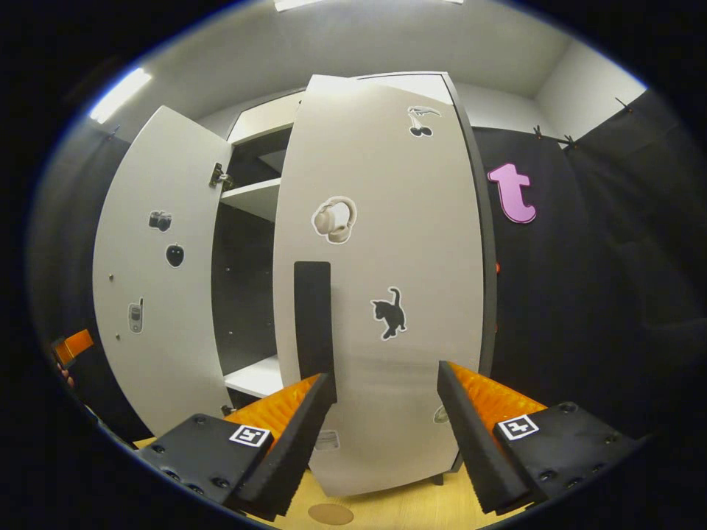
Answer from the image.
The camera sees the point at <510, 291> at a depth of 69 cm.
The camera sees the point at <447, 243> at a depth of 30 cm.
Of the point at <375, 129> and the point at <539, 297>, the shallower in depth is the point at <375, 129>.
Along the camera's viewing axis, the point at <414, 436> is 28 cm out.
